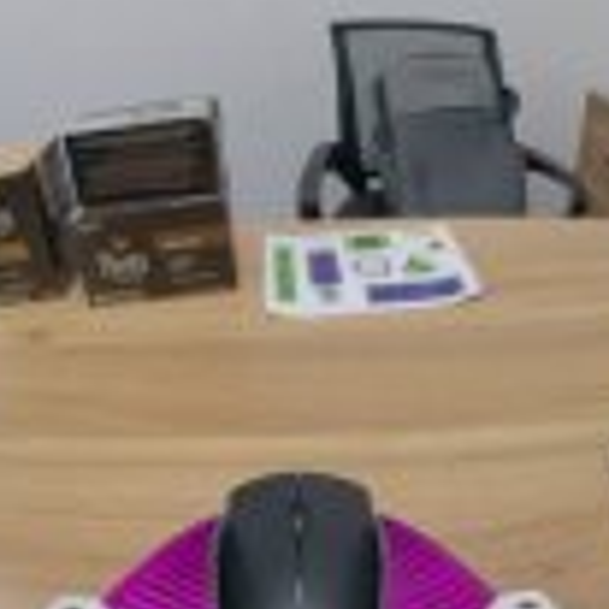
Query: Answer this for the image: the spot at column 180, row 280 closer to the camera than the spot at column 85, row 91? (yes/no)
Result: yes
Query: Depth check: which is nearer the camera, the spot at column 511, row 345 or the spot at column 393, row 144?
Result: The spot at column 511, row 345, it seems.
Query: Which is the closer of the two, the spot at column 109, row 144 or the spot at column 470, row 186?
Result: That's the spot at column 109, row 144.
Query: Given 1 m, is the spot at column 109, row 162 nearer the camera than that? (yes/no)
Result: yes
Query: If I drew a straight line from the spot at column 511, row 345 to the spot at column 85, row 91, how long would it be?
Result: Somewhere around 1.574 m.
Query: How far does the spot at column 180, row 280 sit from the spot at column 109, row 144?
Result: Somewhere around 0.141 m.
